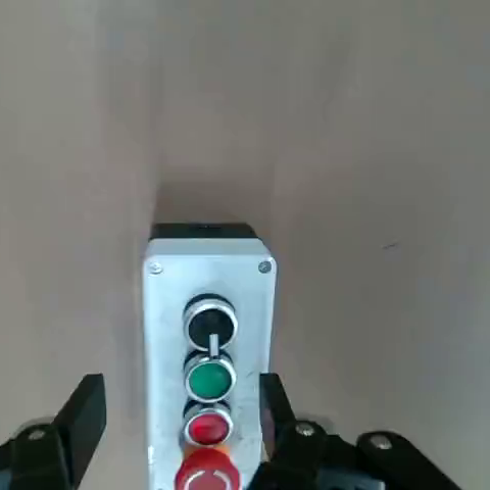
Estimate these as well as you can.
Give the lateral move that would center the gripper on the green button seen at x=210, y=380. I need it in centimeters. Right 1.1 centimeters.
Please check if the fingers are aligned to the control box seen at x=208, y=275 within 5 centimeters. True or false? True.
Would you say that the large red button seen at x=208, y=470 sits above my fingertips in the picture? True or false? False.
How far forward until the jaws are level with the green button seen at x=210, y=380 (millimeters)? Approximately 55 millimeters.
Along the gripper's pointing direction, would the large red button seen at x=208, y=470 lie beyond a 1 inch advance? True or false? True.
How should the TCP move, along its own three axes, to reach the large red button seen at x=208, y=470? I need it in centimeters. Right 1.0 centimeters, then down 7.6 centimeters, then forward 5.4 centimeters.
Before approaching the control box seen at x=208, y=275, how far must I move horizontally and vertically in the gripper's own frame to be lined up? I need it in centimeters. Right 0.9 centimeters, then up 3.4 centimeters.
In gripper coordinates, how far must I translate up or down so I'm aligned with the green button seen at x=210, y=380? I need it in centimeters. Down 2.4 centimeters.
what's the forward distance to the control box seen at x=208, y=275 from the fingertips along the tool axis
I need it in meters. Approximately 0.055 meters.
